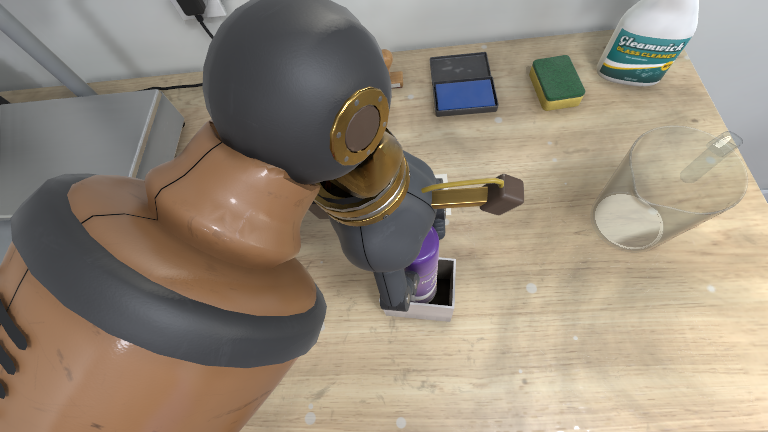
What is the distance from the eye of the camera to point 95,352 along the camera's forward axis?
0.353 ft

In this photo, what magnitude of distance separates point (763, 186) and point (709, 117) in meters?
1.05

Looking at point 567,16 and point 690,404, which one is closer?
point 690,404

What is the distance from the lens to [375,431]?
0.47m

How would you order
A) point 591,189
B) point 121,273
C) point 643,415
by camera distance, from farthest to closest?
point 591,189 → point 643,415 → point 121,273

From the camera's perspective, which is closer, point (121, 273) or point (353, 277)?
point (121, 273)

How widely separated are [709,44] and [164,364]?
106.4 cm

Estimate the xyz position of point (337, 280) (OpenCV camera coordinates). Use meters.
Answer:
(-0.070, 0.097, 0.561)

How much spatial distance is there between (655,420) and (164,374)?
546 millimetres

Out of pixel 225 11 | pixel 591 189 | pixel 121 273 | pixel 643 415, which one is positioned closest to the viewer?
pixel 121 273

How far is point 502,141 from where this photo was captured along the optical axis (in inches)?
25.16

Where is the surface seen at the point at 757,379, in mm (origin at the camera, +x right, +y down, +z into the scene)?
(451, 197, 452)

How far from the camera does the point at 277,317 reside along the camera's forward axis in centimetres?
13.8

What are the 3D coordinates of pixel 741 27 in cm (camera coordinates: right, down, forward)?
(70.3, -37.1, 73.6)

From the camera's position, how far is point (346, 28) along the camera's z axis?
0.13 m

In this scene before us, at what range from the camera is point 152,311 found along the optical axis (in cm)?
10.7

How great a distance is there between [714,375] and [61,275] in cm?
63.4

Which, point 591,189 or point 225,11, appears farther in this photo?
point 225,11

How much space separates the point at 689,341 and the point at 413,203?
473 millimetres

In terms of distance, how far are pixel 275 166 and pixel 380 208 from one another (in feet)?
0.26

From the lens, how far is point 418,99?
2.293 feet

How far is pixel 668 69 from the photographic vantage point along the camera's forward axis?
67.0 cm

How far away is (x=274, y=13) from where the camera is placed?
0.414 feet
